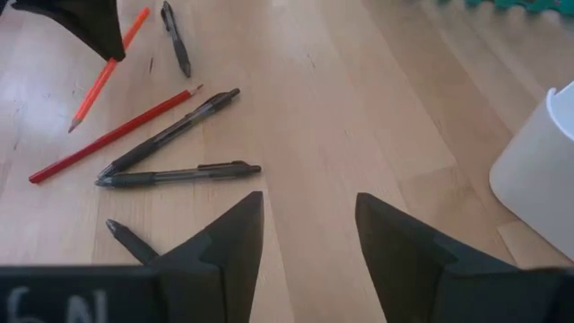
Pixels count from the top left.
Operator: Is the white bin located at 533,169 or the red pencil located at 122,130 nearer my end effector? Tell me briefly.
Robot: The answer is the white bin.
Operator: How far ahead of the fingertips, along the approach axis, is the black pen located at 220,100? Tell me briefly.
Robot: About 17.1 cm, forward only.
Operator: With depth held fixed, what translation aligns the gripper with the black pen located at 220,100? Reply in plain English.
Robot: 7.2 cm to the left and 1.5 cm up to line up with the black pen located at 220,100.
